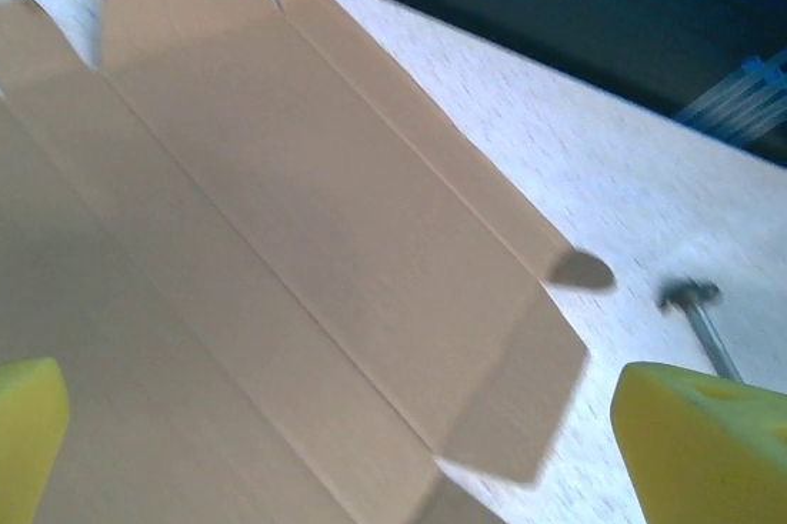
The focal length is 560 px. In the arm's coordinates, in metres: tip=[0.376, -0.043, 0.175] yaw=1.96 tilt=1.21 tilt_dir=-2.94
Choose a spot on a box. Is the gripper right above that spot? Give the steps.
Box: at (277, 277)
Spot straight below the gripper: (142, 522)
Error right in the picture ≈ 0.044 m
Error up in the picture ≈ 0.114 m
Picture right, in the arm's axes = (cos(yaw), sin(yaw)) = (cos(1.96), sin(1.96)) = (-0.379, 0.925)
Picture up, in the arm's axes = (-sin(yaw), cos(yaw)) = (-0.925, -0.379)
Move = error right · picture right + error up · picture up = 0.044 · (-0.379, 0.925) + 0.114 · (-0.925, -0.379) = (-0.122, -0.003) m
Target = tip + move = (0.376, -0.043) + (-0.122, -0.003) = (0.254, -0.046) m
Length of the move = √((-0.122)² + (-0.003)²) = 0.122 m
Lined up (within 0.02 m)? 0.122 ≥ 0.02, so no
